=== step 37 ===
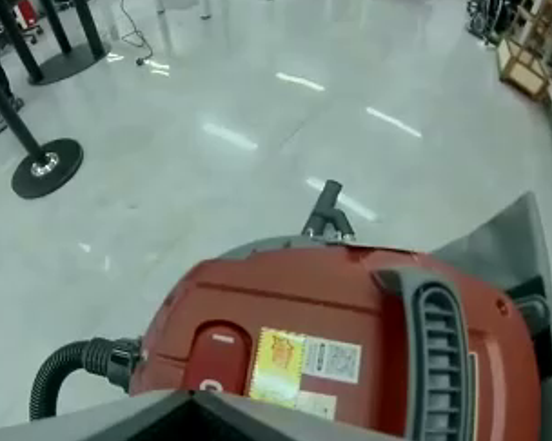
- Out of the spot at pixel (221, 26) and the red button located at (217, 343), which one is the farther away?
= spot at pixel (221, 26)
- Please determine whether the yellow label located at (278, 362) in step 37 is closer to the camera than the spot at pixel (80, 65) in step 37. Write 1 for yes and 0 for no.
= 1
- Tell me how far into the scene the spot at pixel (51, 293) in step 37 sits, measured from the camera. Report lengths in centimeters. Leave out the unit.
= 51.5
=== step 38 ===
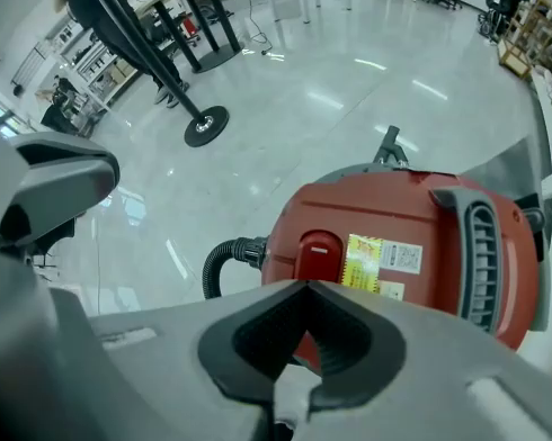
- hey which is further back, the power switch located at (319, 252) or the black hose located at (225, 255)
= black hose
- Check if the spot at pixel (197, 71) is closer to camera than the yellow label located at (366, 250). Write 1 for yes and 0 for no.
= 0
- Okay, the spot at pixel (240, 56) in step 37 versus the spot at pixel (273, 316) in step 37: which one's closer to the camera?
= spot at pixel (273, 316) in step 37
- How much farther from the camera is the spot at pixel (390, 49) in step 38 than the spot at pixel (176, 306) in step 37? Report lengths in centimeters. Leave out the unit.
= 47.7
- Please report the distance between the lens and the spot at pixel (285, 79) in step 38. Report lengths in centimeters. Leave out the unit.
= 79.2
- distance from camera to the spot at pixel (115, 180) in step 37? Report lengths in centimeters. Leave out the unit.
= 74.4
